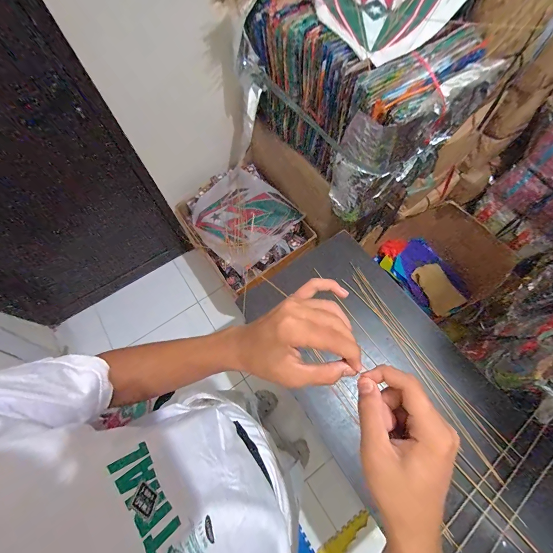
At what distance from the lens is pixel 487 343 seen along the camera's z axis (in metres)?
1.01

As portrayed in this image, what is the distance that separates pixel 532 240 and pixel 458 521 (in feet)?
4.24

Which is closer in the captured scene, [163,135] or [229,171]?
[163,135]

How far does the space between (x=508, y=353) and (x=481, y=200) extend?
89.6cm

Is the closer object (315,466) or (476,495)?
(476,495)

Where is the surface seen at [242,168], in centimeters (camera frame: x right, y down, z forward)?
(-16.3, -51.6, 130.8)

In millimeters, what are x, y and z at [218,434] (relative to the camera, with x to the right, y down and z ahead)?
(-76, 208, 361)

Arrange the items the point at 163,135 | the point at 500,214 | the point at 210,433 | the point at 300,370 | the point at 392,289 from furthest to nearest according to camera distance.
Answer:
the point at 500,214 → the point at 392,289 → the point at 163,135 → the point at 210,433 → the point at 300,370

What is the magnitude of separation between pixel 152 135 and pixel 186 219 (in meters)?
0.40

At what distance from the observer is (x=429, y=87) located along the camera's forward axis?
0.64 metres

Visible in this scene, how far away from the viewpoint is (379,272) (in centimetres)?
124.4

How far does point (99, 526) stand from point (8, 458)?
0.07m

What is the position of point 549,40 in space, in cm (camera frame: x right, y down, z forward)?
(88.1, -76.1, 88.4)

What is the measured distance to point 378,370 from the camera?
266mm

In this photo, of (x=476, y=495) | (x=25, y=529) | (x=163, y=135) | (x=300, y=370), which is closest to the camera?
(x=25, y=529)

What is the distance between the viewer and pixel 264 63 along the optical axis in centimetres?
87.2

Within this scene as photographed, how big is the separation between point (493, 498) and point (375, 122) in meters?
0.84

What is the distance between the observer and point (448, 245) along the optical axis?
4.621 ft

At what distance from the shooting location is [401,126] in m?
0.61

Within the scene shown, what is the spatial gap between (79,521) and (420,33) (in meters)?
0.97

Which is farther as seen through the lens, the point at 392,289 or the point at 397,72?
the point at 392,289

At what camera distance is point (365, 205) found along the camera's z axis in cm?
88.7

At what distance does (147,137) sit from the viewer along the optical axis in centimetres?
101.2
